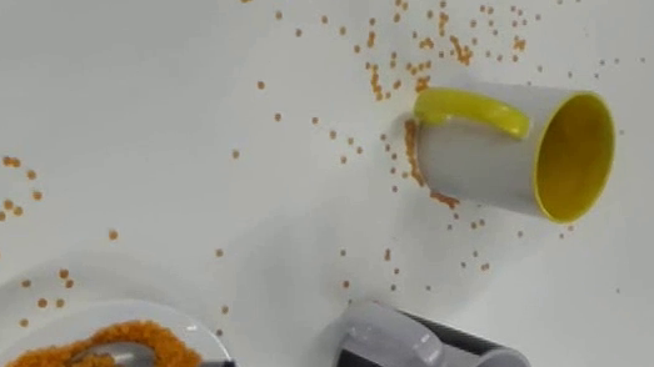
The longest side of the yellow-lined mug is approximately 0.124 m.
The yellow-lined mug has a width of 0.074 m.
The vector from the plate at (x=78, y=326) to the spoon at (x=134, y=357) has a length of 0.038 m.
